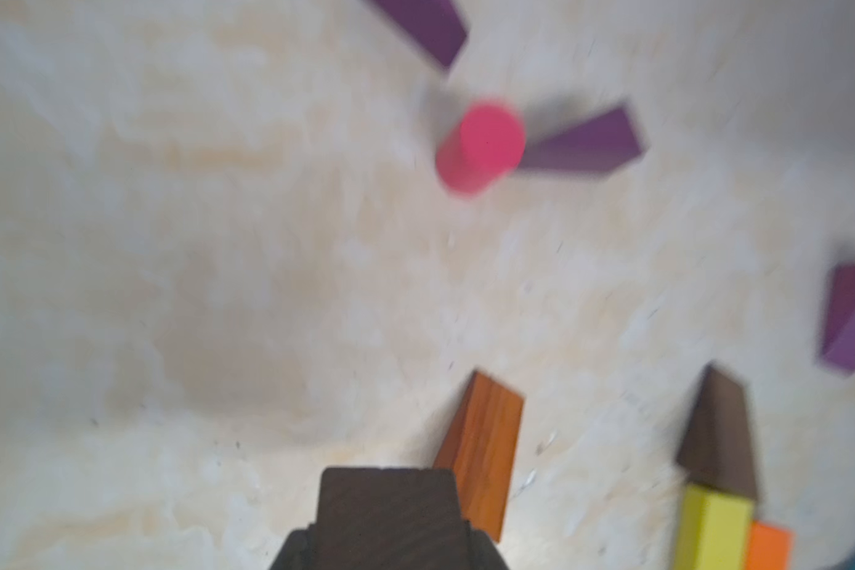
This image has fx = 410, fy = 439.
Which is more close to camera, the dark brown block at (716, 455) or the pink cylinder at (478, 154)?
the pink cylinder
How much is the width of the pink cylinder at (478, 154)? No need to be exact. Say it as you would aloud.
three centimetres
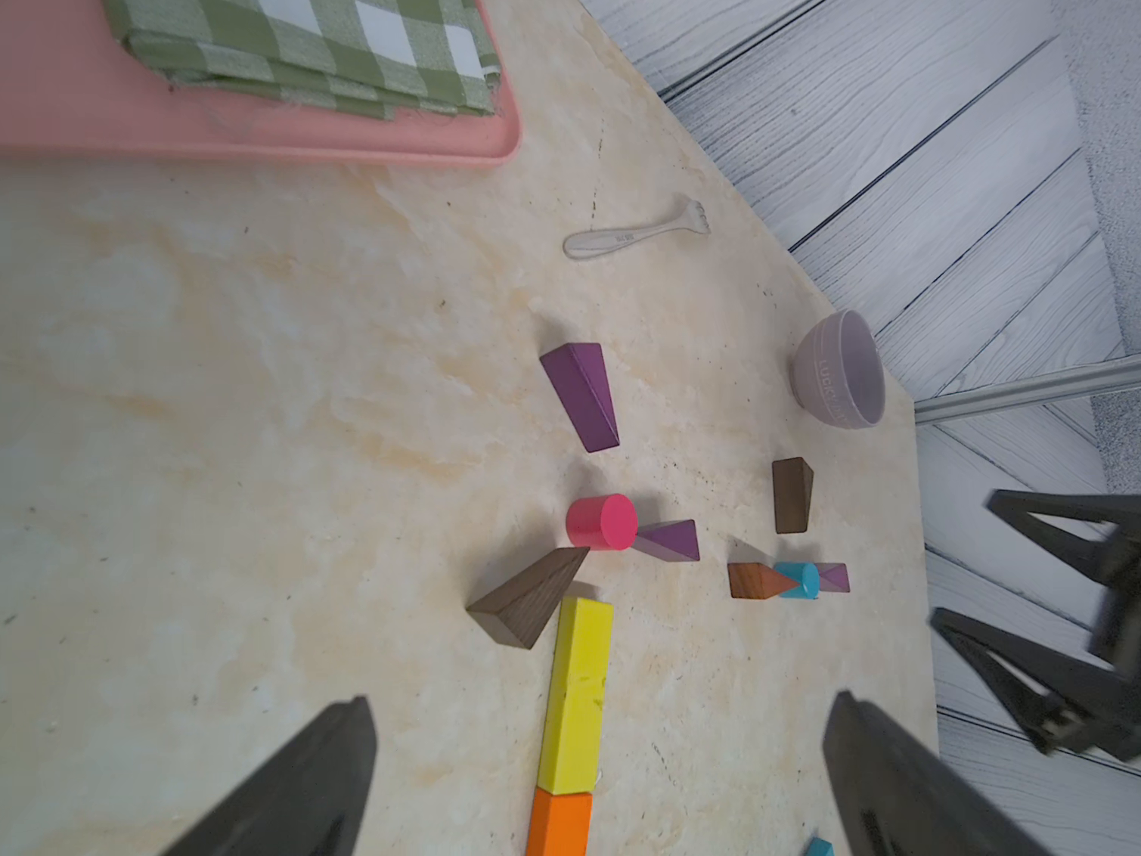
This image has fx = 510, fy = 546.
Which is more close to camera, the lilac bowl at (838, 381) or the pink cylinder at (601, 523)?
the pink cylinder
